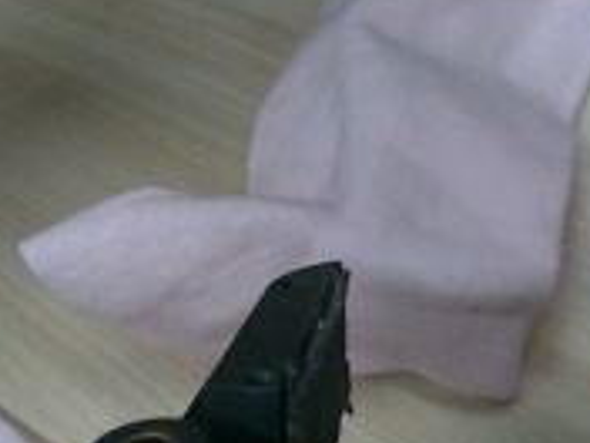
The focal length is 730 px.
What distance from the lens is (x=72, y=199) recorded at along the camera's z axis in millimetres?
201

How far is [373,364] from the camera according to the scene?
0.478 ft

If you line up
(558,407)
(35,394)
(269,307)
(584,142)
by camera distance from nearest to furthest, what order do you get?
(269,307) → (558,407) → (584,142) → (35,394)

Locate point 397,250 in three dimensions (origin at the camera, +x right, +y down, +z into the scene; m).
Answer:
(0.020, 0.006, 0.144)

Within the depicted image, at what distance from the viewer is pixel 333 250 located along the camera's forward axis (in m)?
0.14

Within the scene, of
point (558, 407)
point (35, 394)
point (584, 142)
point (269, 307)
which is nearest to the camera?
point (269, 307)

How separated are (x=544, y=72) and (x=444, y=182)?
4.3 centimetres

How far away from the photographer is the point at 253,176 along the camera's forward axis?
0.18 meters

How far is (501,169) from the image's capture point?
150 mm

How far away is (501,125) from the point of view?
0.16m

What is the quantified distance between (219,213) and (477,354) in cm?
5.9

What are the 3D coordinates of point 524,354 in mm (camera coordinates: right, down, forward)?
(46, 26, 140)

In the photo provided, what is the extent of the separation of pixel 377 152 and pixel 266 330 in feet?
0.27

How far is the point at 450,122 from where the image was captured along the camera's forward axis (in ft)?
0.51

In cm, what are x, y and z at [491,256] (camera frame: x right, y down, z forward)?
(3.9, 0.7, 14.1)

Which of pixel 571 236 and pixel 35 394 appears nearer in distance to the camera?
pixel 571 236

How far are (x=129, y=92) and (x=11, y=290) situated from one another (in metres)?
0.06

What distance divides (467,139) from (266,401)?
98 millimetres

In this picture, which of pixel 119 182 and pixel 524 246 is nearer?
pixel 524 246

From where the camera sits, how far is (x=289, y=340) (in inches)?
3.13

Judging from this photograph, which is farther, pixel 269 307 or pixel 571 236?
pixel 571 236

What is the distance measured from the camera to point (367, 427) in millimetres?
145

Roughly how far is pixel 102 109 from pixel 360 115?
8.2 centimetres
